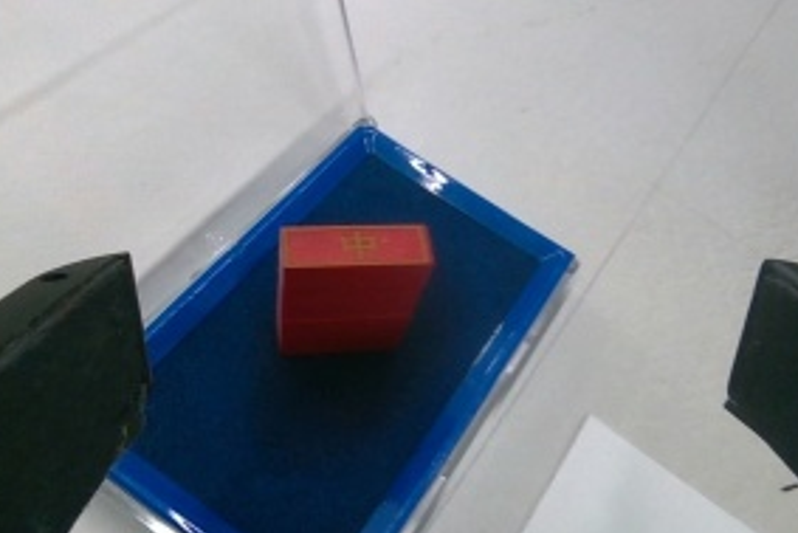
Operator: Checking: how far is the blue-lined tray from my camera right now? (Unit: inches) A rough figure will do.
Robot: 6 inches
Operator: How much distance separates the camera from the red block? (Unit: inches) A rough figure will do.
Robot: 5 inches
